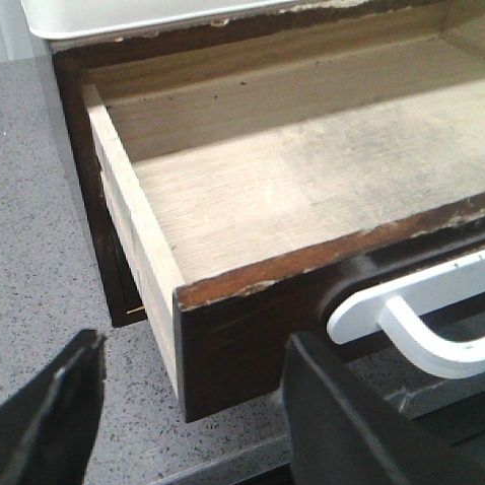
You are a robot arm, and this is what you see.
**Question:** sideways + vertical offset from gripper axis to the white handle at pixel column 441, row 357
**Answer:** Right 8.2 centimeters; down 2.8 centimeters

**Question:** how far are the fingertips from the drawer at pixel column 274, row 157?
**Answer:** About 22.4 centimeters

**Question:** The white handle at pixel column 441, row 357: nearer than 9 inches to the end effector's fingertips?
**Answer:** Yes

